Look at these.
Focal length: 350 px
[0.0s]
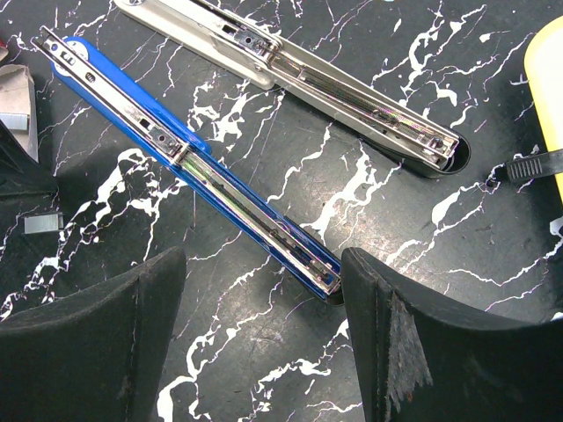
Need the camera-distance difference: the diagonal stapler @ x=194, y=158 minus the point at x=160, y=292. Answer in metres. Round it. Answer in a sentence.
The range offset of the diagonal stapler @ x=194, y=158 beyond the point at x=160, y=292 is 0.11 meters.
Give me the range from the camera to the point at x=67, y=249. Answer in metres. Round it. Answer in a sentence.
The estimated depth of the point at x=67, y=249 from the camera is 0.26 meters.
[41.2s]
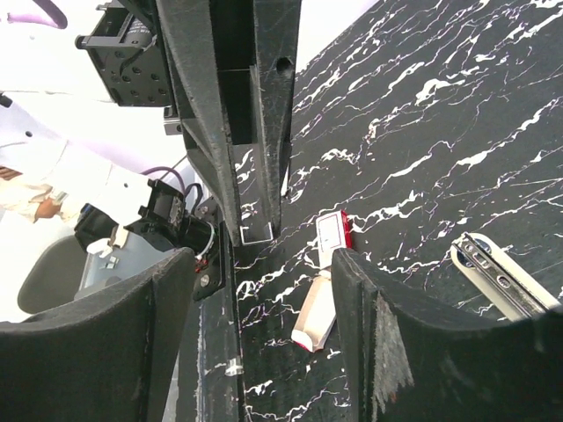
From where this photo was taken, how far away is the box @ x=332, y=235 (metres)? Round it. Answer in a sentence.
Measured from the camera, the box @ x=332, y=235 is 0.40 meters away.
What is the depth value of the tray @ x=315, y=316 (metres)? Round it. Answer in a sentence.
The tray @ x=315, y=316 has a depth from the camera of 0.38 meters.
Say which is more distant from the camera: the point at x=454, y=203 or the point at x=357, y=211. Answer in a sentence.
Comparing how far the point at x=454, y=203 and the point at x=357, y=211 are from the camera, the farther is the point at x=357, y=211.
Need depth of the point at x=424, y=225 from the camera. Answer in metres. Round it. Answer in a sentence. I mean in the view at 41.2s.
The camera is separated from the point at x=424, y=225 by 0.35 meters.
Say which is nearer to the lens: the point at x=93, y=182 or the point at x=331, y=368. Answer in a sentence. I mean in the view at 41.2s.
Looking at the point at x=93, y=182 and the point at x=331, y=368, the camera sits closer to the point at x=331, y=368.
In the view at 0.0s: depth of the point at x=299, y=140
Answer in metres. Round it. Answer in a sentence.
From the look of it, the point at x=299, y=140 is 0.25 meters from the camera.
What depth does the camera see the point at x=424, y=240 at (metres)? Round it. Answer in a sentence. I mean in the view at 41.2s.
The point at x=424, y=240 has a depth from the camera of 0.35 meters.
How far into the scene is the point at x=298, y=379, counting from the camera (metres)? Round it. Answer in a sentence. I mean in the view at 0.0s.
The estimated depth of the point at x=298, y=379 from the camera is 0.23 meters.
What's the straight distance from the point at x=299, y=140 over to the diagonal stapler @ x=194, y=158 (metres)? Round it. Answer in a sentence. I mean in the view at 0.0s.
The direct distance between the point at x=299, y=140 and the diagonal stapler @ x=194, y=158 works out to 0.07 meters.
